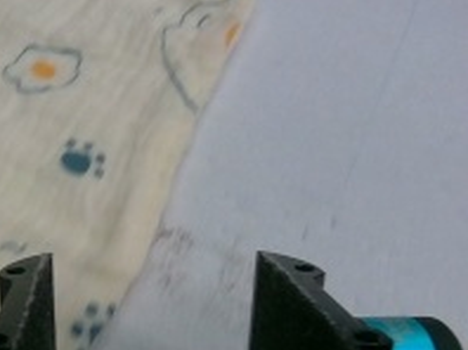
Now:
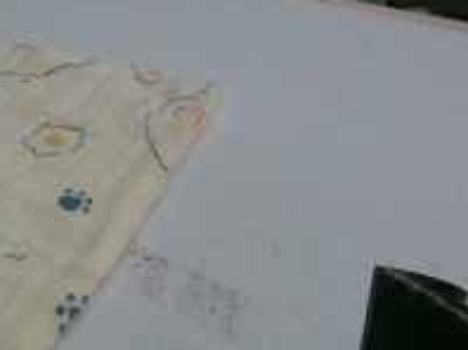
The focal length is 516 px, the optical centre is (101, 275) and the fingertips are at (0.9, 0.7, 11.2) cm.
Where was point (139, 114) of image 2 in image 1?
[153, 27]
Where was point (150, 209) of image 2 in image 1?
[178, 166]
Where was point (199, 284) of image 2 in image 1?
[235, 271]
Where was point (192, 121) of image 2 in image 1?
[223, 36]
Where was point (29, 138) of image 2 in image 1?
[11, 67]
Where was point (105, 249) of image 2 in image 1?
[132, 232]
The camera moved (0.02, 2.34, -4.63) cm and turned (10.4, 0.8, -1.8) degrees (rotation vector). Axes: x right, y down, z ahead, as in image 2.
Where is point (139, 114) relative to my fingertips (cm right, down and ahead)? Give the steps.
Match in image 1: (153, 27)
Lens distortion: small
With the camera's turn undone = (153, 27) rotated by (-10.4, -0.8, 1.8) degrees = (148, 136)
Parallax in y = 136 - 114 = 22 px
Pixels from centre = 136 - 275 = -139 px
Depth = (focal length * move down - pixels from centre * move ahead) / parallax = (516 * 2.34 - (-139) * (-4.63)) / 22 = (1207.44 - 643.57) / 22 = 563.87 / 22 = 25.6 cm
Right of the camera = (x - centre x) * depth / focal length = (139 - 101) * 25.6 / 516 = 1.9 cm
Down from the camera = (y - centre y) * depth / focal length = (114 - 275) * 25.6 / 516 = -8.0 cm
From the fingertips = (right, down, depth) - fingertips = (1.9, -8.0, 25.6) - (0.9, 0.7, 11.2) = (1.0, -8.7, 14.4) cm
Between the fingers? no
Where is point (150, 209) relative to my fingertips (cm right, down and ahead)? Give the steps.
Match in image 1: (178, 166)
Lens distortion: small
With the camera's turn undone = (178, 166) rotated by (-10.4, -0.8, 1.8) degrees = (171, 264)
Parallax in y = 264 - 209 = 55 px
Pixels from centre = 264 - 275 = -11 px
Depth = (focal length * move down - pixels from centre * move ahead) / parallax = (516 * 2.34 - (-11) * (-4.63)) / 55 = (1207.44 - 50.93) / 55 = 1156.51 / 55 = 21.0 cm
Right of the camera = (x - centre x) * depth / focal length = (150 - 101) * 21.0 / 516 = 2.0 cm
Down from the camera = (y - centre y) * depth / focal length = (209 - 275) * 21.0 / 516 = -2.7 cm
From the fingertips = (right, down, depth) - fingertips = (2.0, -2.7, 21.0) - (0.9, 0.7, 11.2) = (1.1, -3.4, 9.8) cm
Between the fingers? no
